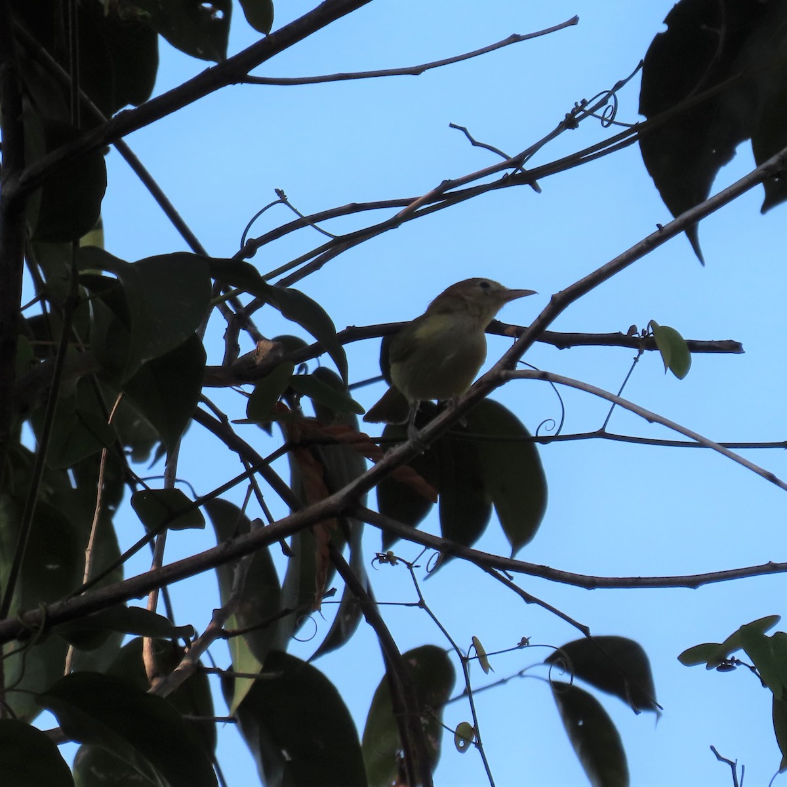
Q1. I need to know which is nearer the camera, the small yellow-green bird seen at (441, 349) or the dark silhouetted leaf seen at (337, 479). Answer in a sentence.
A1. Comparing how far the small yellow-green bird seen at (441, 349) and the dark silhouetted leaf seen at (337, 479) are from the camera, the nearer is the dark silhouetted leaf.

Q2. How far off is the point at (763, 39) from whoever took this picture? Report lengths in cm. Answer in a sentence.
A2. In this image, the depth of the point at (763, 39) is roughly 62.7cm.

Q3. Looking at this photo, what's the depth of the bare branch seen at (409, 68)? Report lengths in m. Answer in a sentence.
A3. Measured from the camera, the bare branch seen at (409, 68) is 0.591m away.

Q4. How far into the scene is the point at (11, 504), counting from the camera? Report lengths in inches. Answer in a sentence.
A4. The point at (11, 504) sits 24.7in from the camera.

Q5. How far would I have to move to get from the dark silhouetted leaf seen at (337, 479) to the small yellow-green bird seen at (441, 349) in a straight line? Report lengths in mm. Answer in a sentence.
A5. The dark silhouetted leaf seen at (337, 479) and the small yellow-green bird seen at (441, 349) sit about 150mm from each other.

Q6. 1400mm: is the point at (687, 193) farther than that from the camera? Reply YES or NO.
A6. NO

